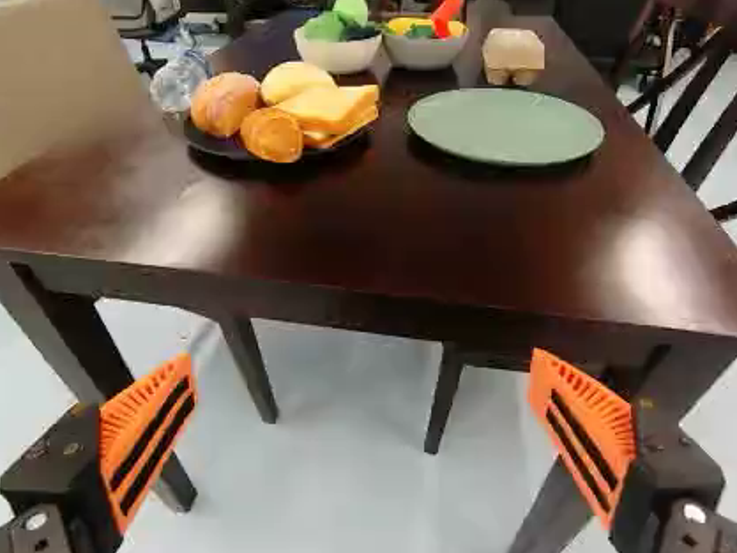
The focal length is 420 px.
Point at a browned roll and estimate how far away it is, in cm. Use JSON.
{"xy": [225, 103], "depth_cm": 54.6}
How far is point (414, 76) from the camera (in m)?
0.773
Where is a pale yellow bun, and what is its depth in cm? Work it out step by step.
Pixel: (297, 82)
Opposite edges: (261, 89), (323, 70)
Size in pixels = sqrt((323 - 261)^2 + (89 - 70)^2) = 65 px
Actual size ≈ 9.8 cm
Depth = focal length * actual size / size in pixels = 420 * 9.8 / 65 = 63.3 cm
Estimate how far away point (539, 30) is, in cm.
103.5
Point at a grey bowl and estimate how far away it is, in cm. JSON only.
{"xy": [425, 53], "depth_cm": 75.3}
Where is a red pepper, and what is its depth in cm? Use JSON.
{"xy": [446, 13], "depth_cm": 80.9}
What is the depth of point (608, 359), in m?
0.343
